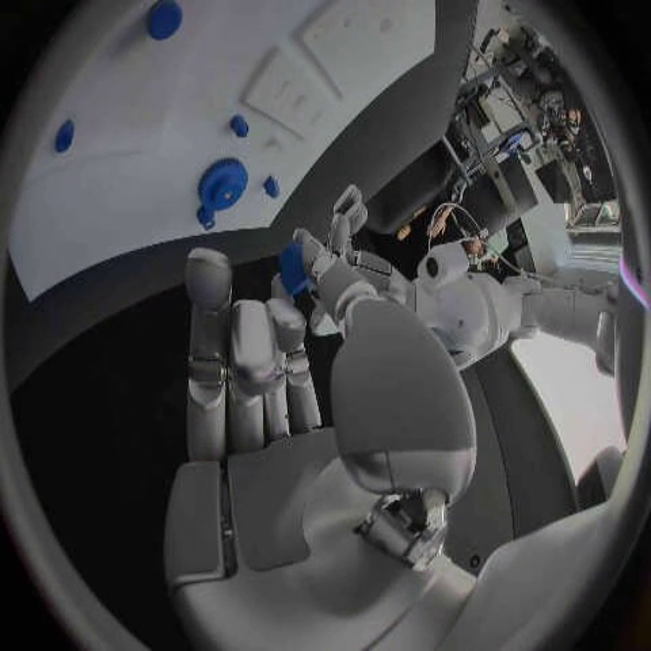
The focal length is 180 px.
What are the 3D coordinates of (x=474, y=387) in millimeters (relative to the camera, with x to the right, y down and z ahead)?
(1794, 575, 1641)

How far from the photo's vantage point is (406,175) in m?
1.032

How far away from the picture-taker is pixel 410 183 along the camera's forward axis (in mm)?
1048

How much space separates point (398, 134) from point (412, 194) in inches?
39.16

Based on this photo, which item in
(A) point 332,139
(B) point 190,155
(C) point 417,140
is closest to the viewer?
(B) point 190,155

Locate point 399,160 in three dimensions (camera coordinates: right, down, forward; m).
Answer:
(0.236, -0.392, 0.431)

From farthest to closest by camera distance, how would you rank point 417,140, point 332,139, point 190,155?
point 417,140 > point 332,139 > point 190,155

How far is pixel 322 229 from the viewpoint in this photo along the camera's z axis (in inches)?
23.29

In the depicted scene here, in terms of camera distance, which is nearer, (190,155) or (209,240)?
(190,155)

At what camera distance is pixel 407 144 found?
1.176 ft

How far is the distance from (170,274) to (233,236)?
12.4 centimetres

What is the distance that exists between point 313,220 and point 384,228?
101.8 centimetres

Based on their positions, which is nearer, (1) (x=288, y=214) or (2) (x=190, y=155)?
(2) (x=190, y=155)

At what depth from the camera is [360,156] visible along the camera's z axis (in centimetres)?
32.1

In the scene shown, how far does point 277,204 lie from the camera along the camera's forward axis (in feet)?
0.968

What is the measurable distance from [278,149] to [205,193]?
10.1 cm

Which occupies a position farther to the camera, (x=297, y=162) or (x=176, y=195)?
(x=297, y=162)

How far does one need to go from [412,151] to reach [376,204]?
835 millimetres

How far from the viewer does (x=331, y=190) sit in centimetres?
38.9

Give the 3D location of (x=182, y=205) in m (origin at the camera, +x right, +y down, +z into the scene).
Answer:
(-0.156, -0.109, 0.157)

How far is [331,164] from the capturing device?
295 millimetres

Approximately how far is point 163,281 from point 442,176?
146.4cm

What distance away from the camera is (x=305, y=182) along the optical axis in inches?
11.79
